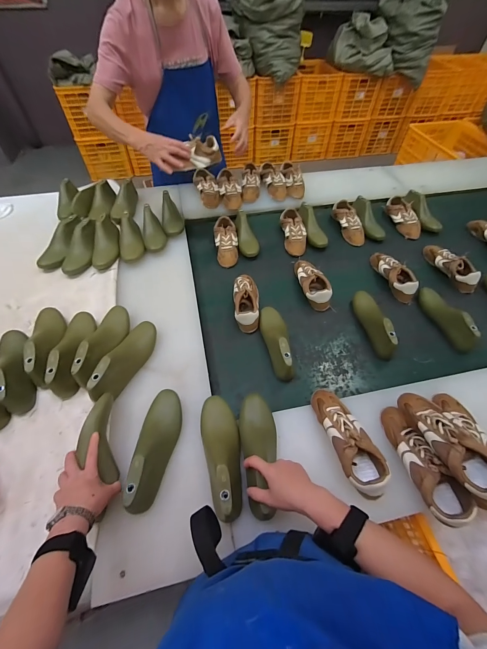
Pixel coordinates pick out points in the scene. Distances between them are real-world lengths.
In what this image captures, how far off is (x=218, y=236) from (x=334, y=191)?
0.855m

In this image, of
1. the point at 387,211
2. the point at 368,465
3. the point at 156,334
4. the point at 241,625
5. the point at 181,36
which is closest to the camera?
the point at 241,625

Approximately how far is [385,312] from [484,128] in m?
1.896

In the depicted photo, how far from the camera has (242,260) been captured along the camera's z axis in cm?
103.6

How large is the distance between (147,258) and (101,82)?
566mm

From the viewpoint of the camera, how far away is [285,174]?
1212mm

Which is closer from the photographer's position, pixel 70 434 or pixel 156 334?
pixel 70 434

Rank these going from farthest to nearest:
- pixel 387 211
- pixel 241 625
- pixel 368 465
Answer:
1. pixel 387 211
2. pixel 368 465
3. pixel 241 625

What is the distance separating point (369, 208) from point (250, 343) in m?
0.771

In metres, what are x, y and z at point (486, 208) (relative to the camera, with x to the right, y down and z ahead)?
(1.133, -0.541, 1.290)

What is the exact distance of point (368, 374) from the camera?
2.469ft

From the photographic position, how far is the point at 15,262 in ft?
3.620

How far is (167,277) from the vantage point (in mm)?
902

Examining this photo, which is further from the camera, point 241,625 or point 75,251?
point 75,251

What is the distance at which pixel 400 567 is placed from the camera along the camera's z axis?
34.1 cm

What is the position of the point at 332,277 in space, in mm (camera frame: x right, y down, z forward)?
(318, -170, 989)

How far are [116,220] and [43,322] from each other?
48.4 centimetres

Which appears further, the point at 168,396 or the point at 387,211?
the point at 387,211

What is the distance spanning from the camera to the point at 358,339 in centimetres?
81.3

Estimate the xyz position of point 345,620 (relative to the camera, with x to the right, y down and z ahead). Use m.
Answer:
(0.074, 0.215, 0.200)

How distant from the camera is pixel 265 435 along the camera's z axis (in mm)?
572

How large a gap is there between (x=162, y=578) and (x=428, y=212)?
143.7cm

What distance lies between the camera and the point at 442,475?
519mm
